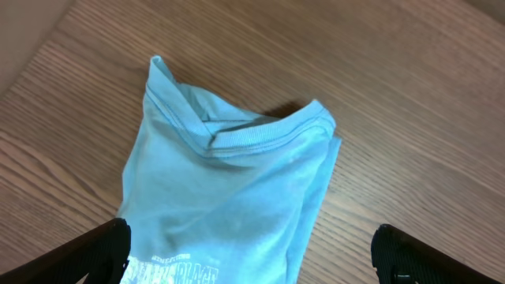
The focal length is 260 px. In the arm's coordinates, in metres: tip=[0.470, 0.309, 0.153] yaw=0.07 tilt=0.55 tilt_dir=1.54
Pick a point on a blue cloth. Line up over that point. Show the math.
Blue cloth: pixel (229, 169)
Where the gripper would land: (242, 195)
Offset right in the image: about -0.012 m
Offset up in the image: about 0.022 m
Image right, in the arm's axes = (cos(yaw), sin(yaw)) = (cos(0.07), sin(0.07)) = (0.998, 0.070)
Image up, in the arm's axes = (-sin(yaw), cos(yaw)) = (-0.070, 0.998)
Move = offset right * image right + offset up * image up = -0.012 * (0.998, 0.070) + 0.022 * (-0.070, 0.998) = (-0.014, 0.021) m
New position = tip + move = (0.470, 0.309) + (-0.014, 0.021) = (0.456, 0.330) m
Length of the move = sqrt((-0.014)^2 + 0.021^2) = 0.025 m
Lined up to begin with (within 0.02 m)? 0.025 >= 0.02, so no
